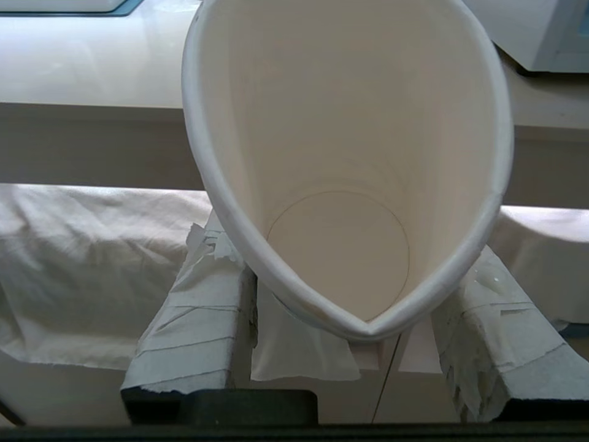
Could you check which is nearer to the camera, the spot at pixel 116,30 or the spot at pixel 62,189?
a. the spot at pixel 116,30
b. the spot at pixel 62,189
a.
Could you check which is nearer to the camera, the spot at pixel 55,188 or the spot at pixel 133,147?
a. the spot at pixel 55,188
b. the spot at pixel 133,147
b.
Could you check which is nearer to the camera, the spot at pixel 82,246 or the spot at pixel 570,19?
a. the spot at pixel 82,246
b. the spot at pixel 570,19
b.
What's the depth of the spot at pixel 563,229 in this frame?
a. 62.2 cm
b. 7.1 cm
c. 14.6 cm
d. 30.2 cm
a.
